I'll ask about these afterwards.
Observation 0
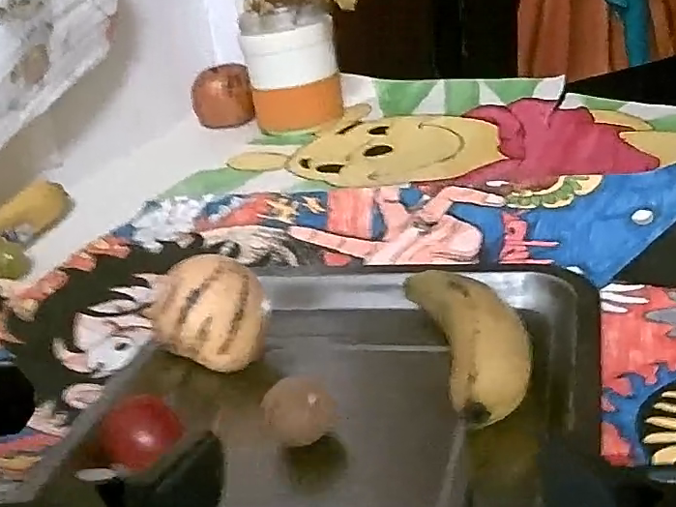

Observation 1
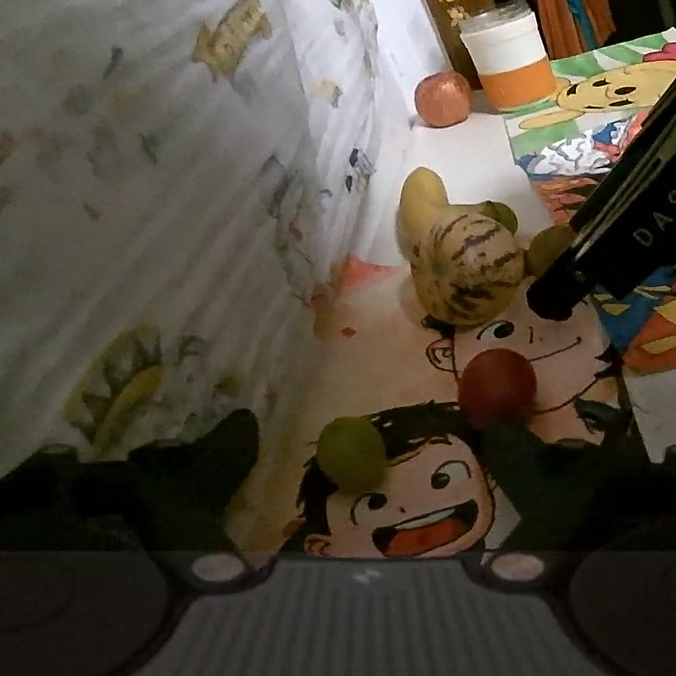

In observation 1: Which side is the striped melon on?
right

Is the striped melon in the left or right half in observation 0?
left

